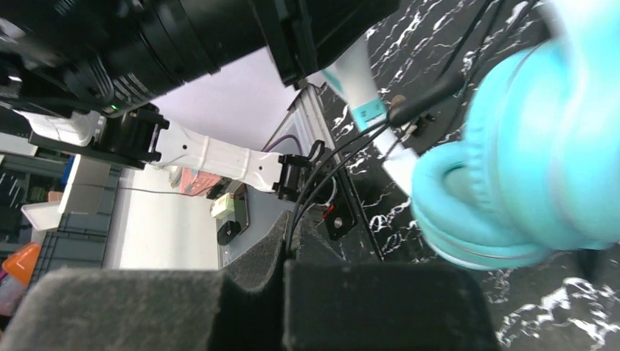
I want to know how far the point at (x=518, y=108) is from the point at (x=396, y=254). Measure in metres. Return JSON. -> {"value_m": 0.386}
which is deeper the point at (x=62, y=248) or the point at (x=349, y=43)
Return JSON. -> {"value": "point at (x=62, y=248)"}
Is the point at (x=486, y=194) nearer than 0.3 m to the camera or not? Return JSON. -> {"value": true}
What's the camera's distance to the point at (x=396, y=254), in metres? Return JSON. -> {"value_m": 0.486}
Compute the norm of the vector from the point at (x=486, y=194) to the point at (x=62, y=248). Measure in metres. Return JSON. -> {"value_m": 2.652}
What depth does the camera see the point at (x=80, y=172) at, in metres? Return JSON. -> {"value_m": 0.880}
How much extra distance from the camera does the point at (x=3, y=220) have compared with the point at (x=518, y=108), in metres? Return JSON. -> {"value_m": 2.205}
